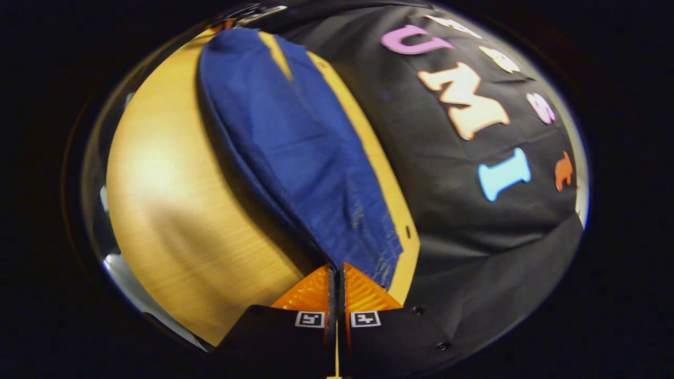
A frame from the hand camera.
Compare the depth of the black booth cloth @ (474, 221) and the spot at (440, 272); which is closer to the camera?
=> The black booth cloth @ (474, 221).
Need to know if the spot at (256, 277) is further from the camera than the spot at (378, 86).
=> No
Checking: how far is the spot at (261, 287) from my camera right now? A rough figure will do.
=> It's about 121 millimetres away.
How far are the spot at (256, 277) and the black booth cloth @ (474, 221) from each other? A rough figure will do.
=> Around 831 millimetres.
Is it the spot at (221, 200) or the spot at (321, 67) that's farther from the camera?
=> The spot at (321, 67).
